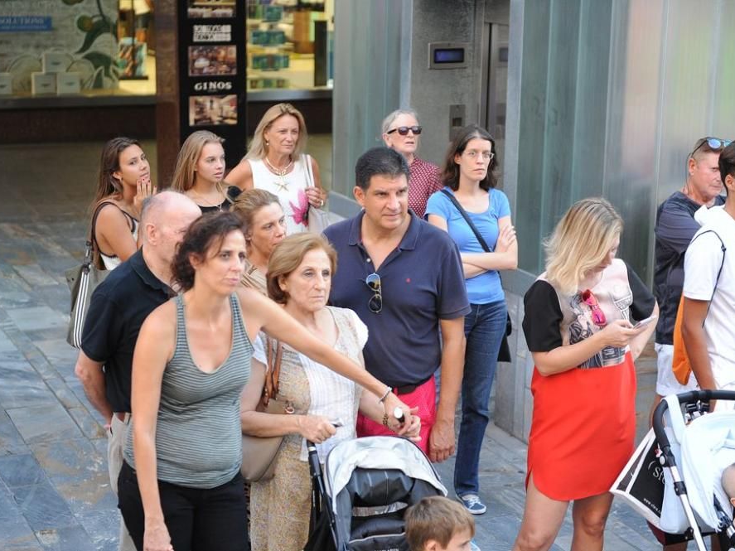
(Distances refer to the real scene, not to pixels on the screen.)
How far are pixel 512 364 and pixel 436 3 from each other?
13.4ft

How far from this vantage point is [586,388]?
8612mm

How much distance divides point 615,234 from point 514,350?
4.84 meters

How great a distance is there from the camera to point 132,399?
695cm

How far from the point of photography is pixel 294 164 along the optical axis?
12855mm

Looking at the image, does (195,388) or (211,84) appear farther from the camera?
(211,84)

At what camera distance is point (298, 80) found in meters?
35.9

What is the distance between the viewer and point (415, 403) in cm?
927

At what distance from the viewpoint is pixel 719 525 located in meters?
7.81

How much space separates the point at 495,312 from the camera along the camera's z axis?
11.3 meters

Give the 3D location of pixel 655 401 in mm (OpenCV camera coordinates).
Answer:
(1584, 694, 11277)

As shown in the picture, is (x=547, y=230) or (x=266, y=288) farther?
(x=547, y=230)

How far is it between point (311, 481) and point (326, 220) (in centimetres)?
474

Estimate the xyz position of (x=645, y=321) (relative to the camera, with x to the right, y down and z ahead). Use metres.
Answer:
(1.15, 0.19, 8.47)

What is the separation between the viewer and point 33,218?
24.0 m

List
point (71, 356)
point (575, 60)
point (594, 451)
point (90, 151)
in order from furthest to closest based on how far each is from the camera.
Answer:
point (90, 151) → point (71, 356) → point (575, 60) → point (594, 451)

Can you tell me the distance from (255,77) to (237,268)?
28872 mm

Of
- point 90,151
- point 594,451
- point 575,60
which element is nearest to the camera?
point 594,451

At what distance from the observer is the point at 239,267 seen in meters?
7.01

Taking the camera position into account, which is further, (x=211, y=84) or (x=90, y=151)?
(x=90, y=151)

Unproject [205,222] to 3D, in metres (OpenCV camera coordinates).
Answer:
(-0.56, -0.18, 7.06)

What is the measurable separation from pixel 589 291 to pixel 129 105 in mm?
26440

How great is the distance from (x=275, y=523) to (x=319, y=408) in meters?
0.52
